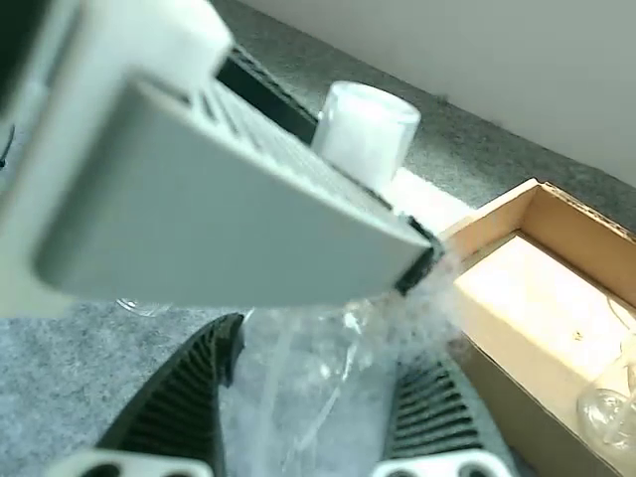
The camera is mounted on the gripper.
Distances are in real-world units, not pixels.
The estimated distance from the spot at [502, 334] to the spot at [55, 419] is 23cm.
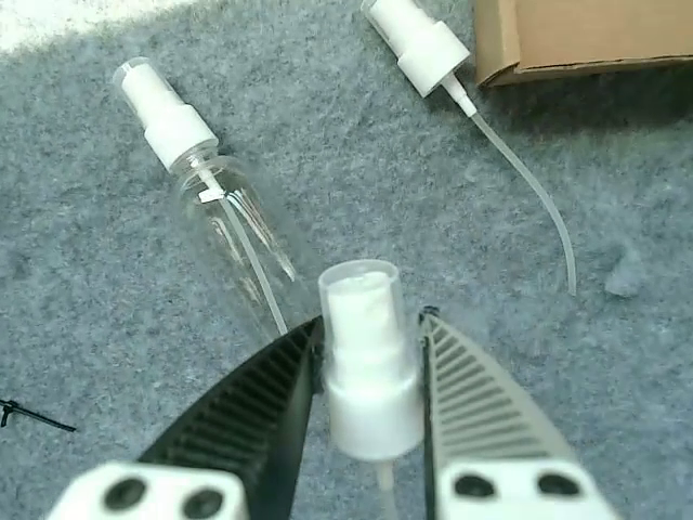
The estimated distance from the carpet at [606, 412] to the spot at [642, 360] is 3cm.
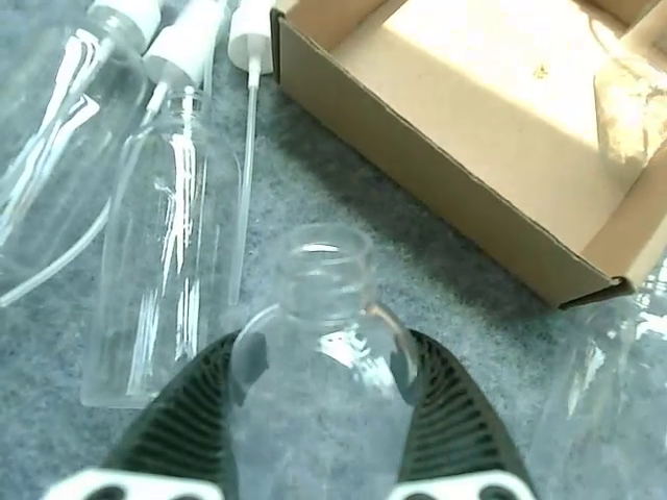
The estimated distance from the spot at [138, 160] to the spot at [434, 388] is 15cm.
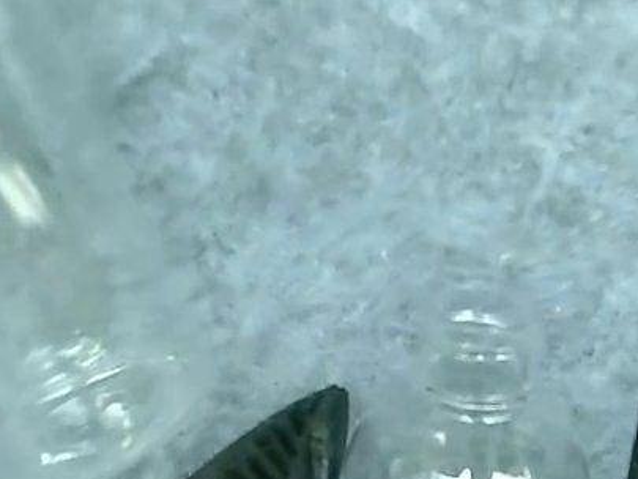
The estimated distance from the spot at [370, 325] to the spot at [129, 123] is 5cm.
